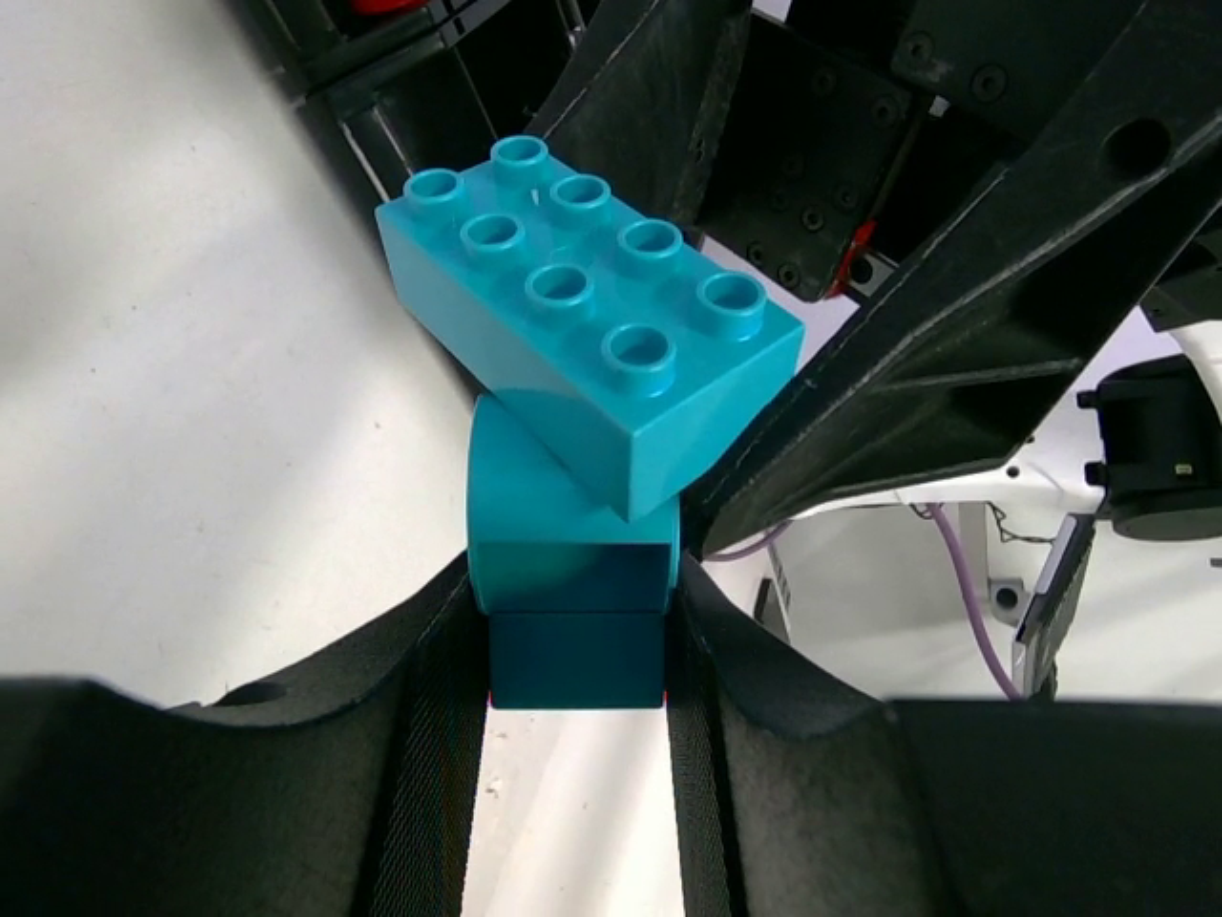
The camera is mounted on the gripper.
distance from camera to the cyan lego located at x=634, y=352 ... 3.6 inches
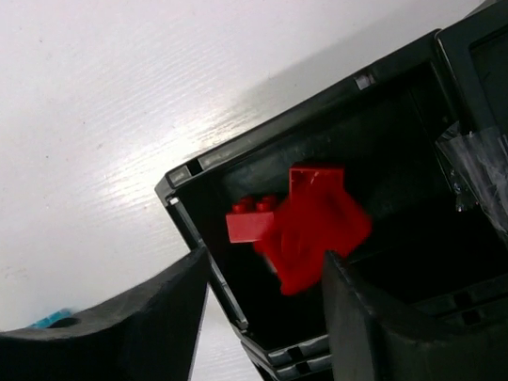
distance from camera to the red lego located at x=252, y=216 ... 9.2 inches
